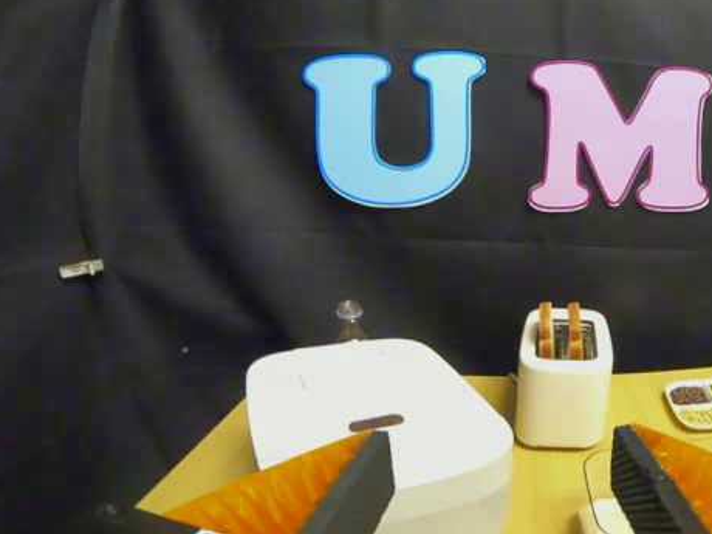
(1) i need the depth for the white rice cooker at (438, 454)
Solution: About 38.4 centimeters.
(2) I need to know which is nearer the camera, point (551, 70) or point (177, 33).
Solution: Point (551, 70), by the look of it.
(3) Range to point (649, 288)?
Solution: I'd say 77.2 centimeters.
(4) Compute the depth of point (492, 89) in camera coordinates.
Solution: It's roughly 77.7 centimeters from the lens.
